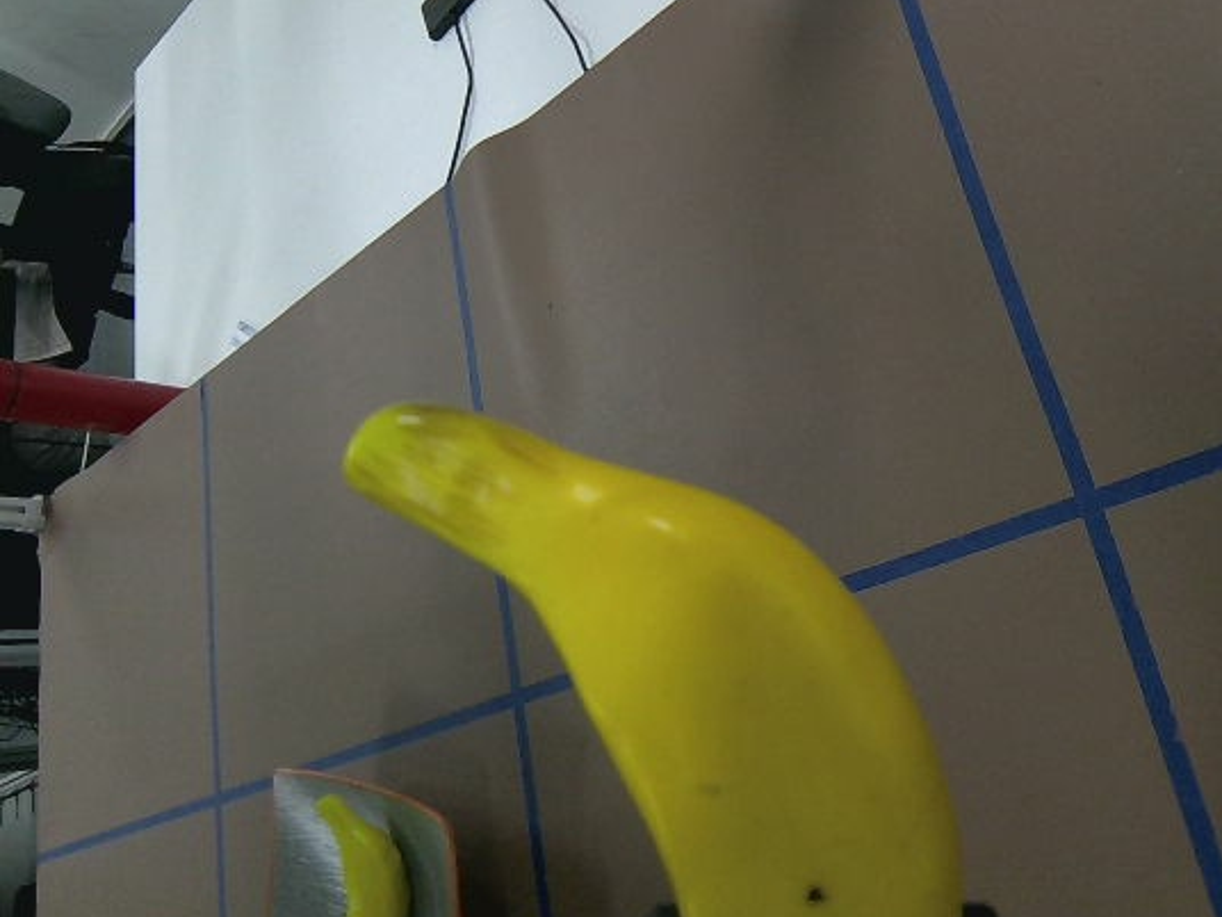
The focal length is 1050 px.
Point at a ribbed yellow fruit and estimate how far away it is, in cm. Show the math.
Pixel: (746, 699)
Edges: (598, 726), (819, 561)
Span in pixels = sqrt((819 - 598)^2 + (726 - 561)^2) = 276 px
Real span: about 3.7 cm
Depth = focal length * real span / span in pixels = 1050 * 3.7 / 276 = 14.1 cm
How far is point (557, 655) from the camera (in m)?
0.68
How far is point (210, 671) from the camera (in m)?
0.95
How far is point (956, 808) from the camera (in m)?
0.49
